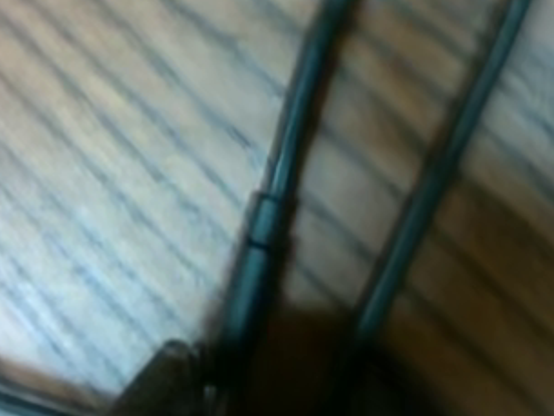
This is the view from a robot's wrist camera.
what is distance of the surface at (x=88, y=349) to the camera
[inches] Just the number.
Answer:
4.3
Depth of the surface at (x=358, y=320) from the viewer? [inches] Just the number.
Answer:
3.9
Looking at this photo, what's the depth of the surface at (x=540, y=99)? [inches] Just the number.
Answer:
3.4
